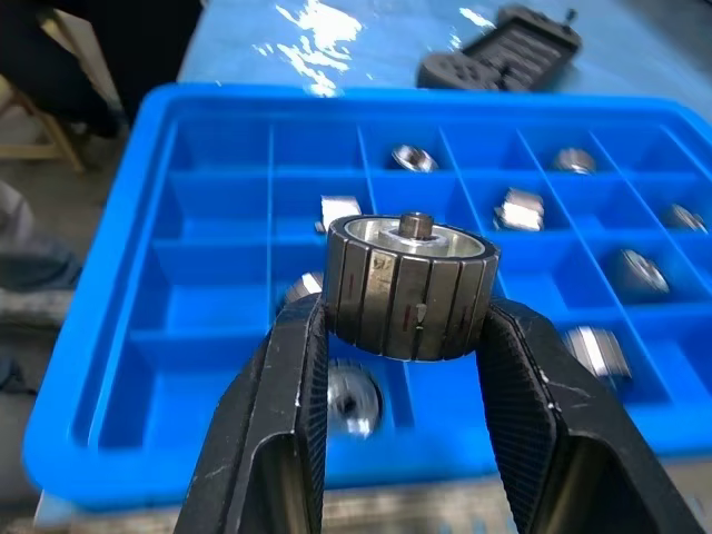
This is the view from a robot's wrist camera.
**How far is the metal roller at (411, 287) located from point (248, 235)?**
0.162 metres

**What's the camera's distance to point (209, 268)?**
0.200 metres

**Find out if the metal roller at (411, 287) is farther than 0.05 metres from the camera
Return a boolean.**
true

